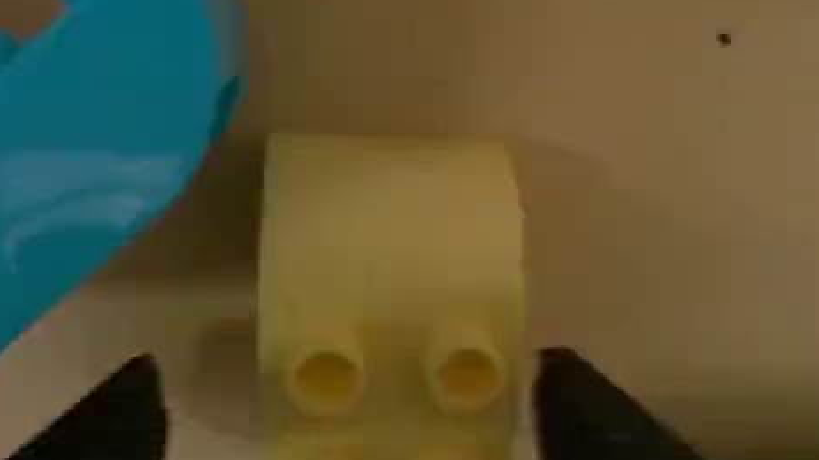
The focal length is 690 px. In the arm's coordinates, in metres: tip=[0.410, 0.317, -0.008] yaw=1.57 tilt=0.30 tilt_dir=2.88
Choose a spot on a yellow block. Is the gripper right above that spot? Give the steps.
Yellow block: pixel (391, 241)
Going straight down, the gripper lands at: (353, 390)
Offset right in the image ≈ 0.004 m
Offset up in the image ≈ 0.024 m
Image right, in the arm's axes = (cos(yaw), sin(yaw)) = (cos(1.57), sin(1.57)) = (0.001, 1.000)
Image up, in the arm's axes = (-sin(yaw), cos(yaw)) = (-1.000, 0.001)
Move = offset right × image right + offset up × image up = 0.004 × (0.001, 1.000) + 0.024 × (-1.000, 0.001) = (-0.024, 0.004) m
Target = tip + move = (0.410, 0.317) + (-0.024, 0.004) = (0.386, 0.321) m
Length of the move = √((-0.024)² + 0.004²) = 0.024 m
Lined up (within 0.02 m)? 0.024 ≥ 0.02, so no
